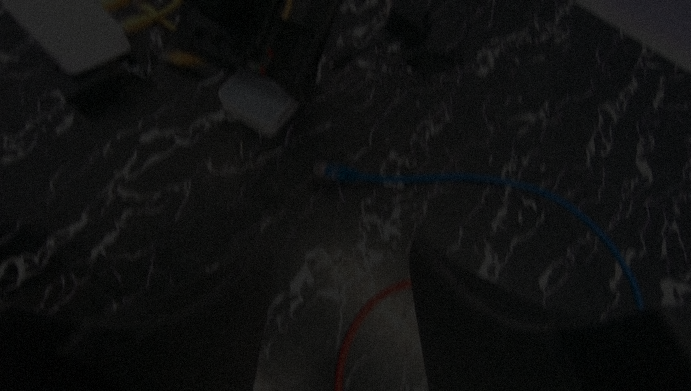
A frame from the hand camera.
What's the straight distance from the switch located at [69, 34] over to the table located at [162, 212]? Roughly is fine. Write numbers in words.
Nineteen centimetres
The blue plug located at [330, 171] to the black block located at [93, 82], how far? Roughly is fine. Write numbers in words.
Twenty-six centimetres
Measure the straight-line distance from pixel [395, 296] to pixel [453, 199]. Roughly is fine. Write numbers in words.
Twelve centimetres
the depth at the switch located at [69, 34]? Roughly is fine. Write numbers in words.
Thirty-four centimetres
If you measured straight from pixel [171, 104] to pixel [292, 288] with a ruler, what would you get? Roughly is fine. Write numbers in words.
Twenty-four centimetres
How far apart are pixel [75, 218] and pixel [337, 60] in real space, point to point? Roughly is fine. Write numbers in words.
Thirty-two centimetres
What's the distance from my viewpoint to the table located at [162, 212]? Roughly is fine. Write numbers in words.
Thirty-four centimetres
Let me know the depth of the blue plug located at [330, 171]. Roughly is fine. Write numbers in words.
Thirty-three centimetres
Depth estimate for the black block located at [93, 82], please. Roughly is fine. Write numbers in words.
Thirty-six centimetres
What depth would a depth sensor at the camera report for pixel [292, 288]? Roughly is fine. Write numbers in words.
Thirty-three centimetres
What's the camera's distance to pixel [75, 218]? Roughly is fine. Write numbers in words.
Thirty-three centimetres
